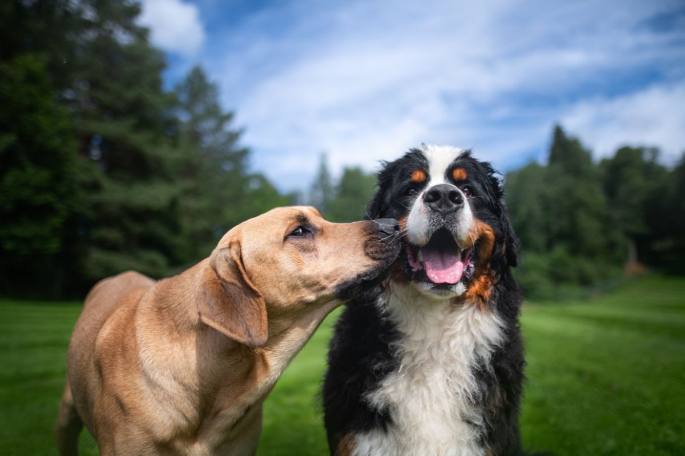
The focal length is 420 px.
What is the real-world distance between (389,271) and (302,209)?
84cm

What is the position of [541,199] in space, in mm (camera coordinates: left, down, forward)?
(-25849, -3746, 54312)

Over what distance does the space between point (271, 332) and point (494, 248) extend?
1793 mm

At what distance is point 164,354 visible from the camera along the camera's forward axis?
276 centimetres

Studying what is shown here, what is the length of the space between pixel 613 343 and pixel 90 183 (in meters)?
28.3

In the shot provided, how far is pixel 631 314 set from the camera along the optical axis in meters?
21.9

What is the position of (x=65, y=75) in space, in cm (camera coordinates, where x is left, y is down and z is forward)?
(1653, -913, 2498)

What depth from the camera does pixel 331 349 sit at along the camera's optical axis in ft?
11.7

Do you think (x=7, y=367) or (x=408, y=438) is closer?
(x=408, y=438)

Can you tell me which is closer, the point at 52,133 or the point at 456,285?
the point at 456,285

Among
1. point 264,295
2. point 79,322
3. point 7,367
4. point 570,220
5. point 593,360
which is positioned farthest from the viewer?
point 570,220

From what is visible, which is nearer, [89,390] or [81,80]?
[89,390]

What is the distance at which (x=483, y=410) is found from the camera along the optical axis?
311cm

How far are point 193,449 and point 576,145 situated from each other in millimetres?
71808

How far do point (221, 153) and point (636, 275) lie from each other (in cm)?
4768

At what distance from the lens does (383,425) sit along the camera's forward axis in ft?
10.2

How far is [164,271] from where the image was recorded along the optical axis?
28.0m

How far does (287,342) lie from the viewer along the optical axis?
9.83 feet

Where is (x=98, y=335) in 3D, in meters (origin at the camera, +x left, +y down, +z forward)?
(1.97, 0.87, 3.38)

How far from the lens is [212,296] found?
259cm

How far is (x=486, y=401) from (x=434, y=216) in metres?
1.46

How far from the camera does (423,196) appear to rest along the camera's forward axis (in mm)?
2930

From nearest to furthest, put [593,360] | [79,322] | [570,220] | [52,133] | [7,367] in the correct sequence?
[79,322], [7,367], [593,360], [52,133], [570,220]
